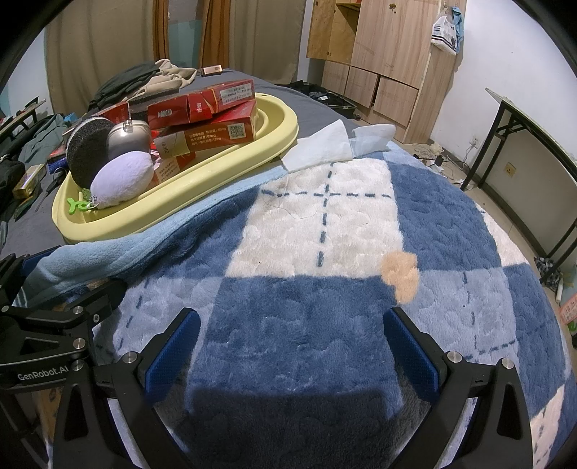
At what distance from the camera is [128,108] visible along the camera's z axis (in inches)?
5.86

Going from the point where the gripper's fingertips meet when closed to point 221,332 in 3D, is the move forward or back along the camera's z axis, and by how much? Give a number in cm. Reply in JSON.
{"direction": "back", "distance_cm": 3.1}

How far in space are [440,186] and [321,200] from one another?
0.120 metres

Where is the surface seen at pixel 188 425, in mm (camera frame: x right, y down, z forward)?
(-44, 75, 69)

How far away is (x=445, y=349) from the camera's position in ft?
0.277

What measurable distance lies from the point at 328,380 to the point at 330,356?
1.1cm

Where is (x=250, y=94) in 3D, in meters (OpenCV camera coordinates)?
(-0.033, -0.132, 0.154)

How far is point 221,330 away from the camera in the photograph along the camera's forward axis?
98 millimetres

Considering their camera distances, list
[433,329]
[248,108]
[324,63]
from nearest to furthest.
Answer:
1. [433,329]
2. [248,108]
3. [324,63]

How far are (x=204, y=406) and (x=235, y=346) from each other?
3.2 cm

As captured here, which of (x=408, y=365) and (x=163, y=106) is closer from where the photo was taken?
(x=408, y=365)

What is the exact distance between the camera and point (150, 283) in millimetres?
112

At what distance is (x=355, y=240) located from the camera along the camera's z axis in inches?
5.01

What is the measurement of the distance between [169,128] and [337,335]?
183 millimetres

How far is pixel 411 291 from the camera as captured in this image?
0.350ft

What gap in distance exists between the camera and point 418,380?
0.064 metres

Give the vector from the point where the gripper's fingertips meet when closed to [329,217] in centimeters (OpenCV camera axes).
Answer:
(2.4, -5.8, 0.9)

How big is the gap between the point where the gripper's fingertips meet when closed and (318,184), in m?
0.090

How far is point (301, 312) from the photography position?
0.104m

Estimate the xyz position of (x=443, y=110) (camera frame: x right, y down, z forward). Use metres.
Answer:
(1.146, -1.061, 1.141)

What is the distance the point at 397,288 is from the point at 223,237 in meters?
0.103

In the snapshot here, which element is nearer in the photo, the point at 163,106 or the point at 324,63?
the point at 163,106

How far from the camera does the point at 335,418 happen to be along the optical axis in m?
0.073

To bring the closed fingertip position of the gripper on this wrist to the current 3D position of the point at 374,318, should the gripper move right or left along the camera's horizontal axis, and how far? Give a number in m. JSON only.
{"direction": "right", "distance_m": 0.040}

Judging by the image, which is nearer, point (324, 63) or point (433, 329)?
point (433, 329)

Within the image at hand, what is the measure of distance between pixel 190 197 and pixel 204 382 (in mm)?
108

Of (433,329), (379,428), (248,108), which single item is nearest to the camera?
(379,428)
